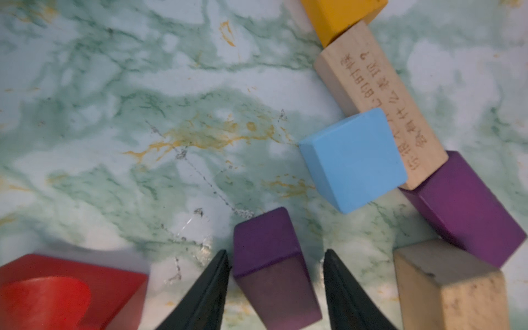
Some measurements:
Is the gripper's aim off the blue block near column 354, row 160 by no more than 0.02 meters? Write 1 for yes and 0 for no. 0
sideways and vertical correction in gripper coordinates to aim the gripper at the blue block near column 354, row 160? 0.035 meters right, then 0.050 meters up
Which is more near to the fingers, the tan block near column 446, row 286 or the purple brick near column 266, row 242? purple brick
